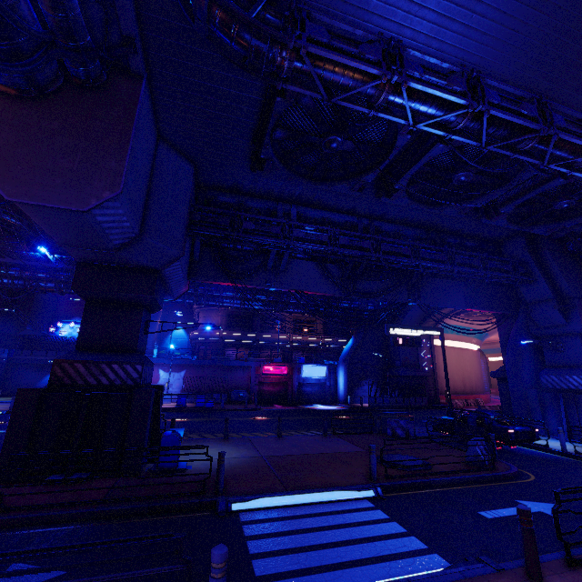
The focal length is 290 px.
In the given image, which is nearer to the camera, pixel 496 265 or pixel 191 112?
pixel 191 112

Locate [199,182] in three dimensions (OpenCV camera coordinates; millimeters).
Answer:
(-4689, -5575, 14930)

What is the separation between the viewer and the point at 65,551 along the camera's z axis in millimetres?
3508

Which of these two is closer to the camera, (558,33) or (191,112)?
(558,33)

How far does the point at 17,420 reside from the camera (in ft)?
30.1

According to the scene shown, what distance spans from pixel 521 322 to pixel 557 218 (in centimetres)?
895

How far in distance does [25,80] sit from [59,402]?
31.2 ft

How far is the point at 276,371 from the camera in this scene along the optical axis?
3591 centimetres

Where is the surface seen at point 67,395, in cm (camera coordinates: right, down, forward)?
(-755, 352, 984)

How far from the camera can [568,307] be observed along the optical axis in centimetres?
1800

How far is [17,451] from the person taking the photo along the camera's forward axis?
354 inches

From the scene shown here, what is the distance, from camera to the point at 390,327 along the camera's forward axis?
22312 millimetres

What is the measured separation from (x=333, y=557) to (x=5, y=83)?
545 inches

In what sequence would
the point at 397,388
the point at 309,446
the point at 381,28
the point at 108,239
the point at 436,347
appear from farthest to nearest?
the point at 436,347
the point at 397,388
the point at 309,446
the point at 108,239
the point at 381,28

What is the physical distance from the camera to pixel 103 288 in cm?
1141

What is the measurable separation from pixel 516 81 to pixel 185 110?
37.1 feet

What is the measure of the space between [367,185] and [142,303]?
11985mm

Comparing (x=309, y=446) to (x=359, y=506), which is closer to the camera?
(x=359, y=506)

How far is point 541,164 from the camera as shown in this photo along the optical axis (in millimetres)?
9320

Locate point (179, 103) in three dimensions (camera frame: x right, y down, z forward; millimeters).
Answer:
(-4037, -6806, 10547)

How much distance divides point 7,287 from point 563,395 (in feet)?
145

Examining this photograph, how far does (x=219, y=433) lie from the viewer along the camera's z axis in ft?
57.6

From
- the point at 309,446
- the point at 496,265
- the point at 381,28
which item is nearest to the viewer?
the point at 381,28
